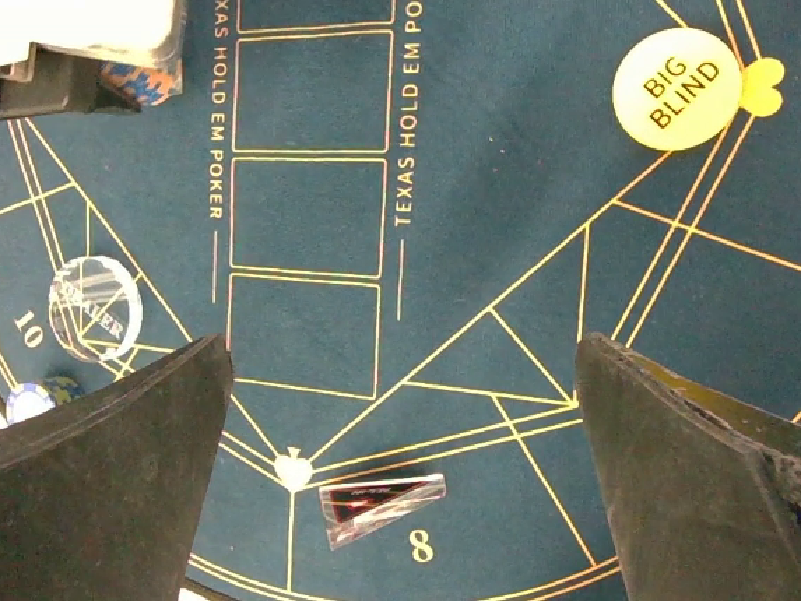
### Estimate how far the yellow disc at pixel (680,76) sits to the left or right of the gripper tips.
From here, 11.7 centimetres to the right.

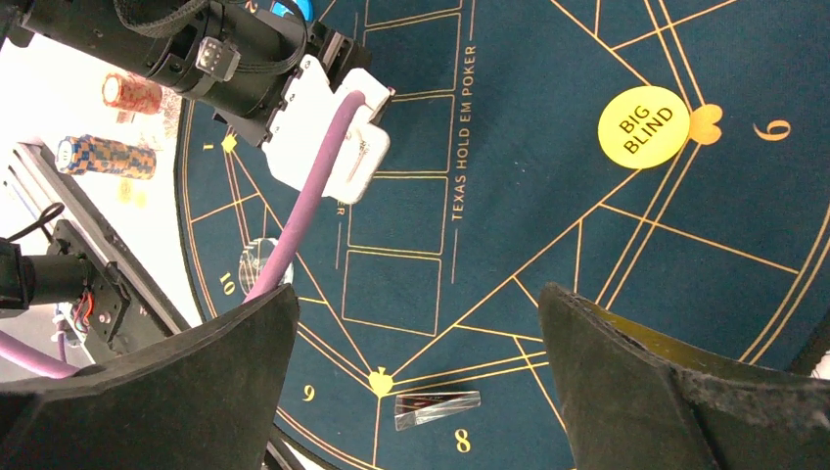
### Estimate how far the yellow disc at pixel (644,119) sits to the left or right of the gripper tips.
From here, 13.9 centimetres to the right.

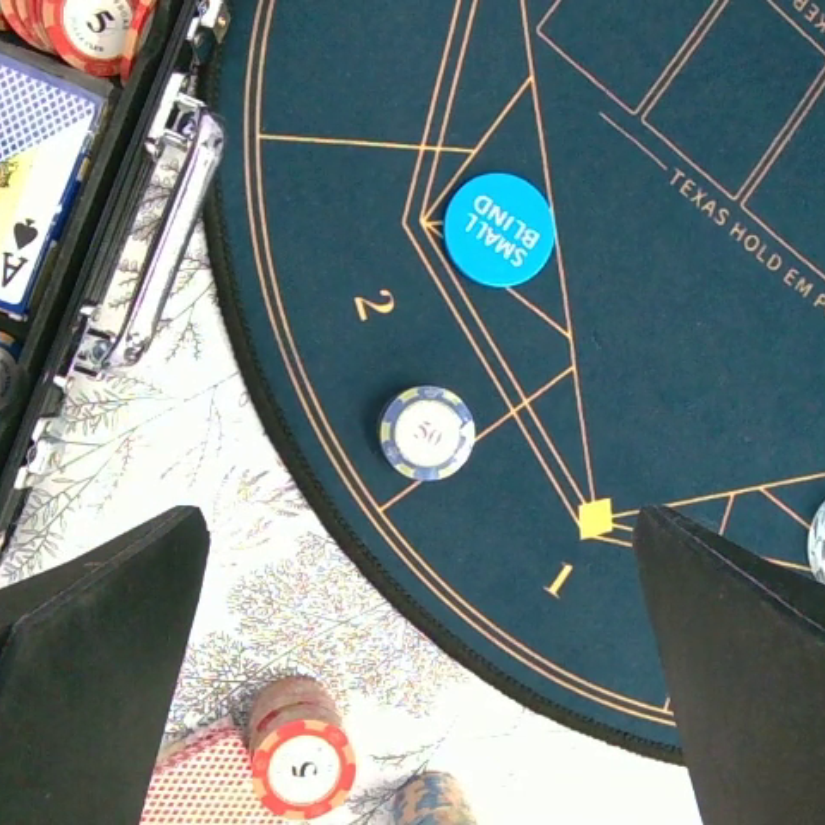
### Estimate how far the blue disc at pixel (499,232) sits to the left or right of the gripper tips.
From here, 3.0 centimetres to the right.

